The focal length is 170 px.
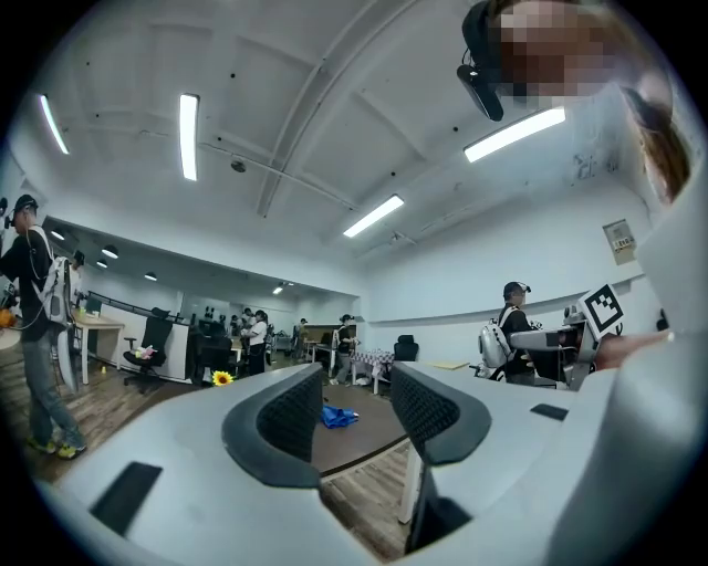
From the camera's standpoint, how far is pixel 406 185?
2.125m

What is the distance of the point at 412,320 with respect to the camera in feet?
10.492

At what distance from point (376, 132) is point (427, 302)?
278.3 centimetres

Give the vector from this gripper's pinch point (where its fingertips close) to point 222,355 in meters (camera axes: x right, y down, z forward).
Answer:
(-1.447, 0.722, 1.309)

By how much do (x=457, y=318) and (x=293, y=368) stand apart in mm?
3011

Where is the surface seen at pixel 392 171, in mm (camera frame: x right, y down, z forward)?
(518, -1673, 2212)

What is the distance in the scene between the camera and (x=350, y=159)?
2.059 metres

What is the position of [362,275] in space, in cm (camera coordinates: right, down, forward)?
(12.4, -19.2, 440.7)

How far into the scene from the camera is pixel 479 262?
90.77 inches

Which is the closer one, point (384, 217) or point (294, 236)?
point (384, 217)

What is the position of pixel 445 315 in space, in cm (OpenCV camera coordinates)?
(149.0, 55.5, 262.8)

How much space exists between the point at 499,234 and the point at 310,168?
3090mm

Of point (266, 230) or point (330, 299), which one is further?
point (330, 299)

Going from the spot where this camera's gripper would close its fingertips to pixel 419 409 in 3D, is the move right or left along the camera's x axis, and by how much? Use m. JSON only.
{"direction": "right", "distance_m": 0.022}

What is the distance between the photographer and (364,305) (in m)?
4.179

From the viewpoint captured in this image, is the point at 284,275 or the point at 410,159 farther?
the point at 284,275

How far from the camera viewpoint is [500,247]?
206.3 cm

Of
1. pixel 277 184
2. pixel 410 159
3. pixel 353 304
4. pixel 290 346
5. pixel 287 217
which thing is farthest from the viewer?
pixel 290 346

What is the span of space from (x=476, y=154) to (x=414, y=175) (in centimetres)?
89.3

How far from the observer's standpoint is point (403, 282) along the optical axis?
3.437 m

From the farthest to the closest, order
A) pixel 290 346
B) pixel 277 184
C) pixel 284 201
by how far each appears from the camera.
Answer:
pixel 290 346 → pixel 284 201 → pixel 277 184

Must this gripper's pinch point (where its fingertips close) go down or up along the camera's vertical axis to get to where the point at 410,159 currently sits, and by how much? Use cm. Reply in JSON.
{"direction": "up", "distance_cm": 179.1}

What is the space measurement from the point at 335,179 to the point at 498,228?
8.869ft

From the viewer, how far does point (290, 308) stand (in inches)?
209.00

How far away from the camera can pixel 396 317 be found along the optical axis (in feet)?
11.190

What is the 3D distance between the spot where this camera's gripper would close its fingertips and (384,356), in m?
3.322

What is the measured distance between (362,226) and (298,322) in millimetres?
4116
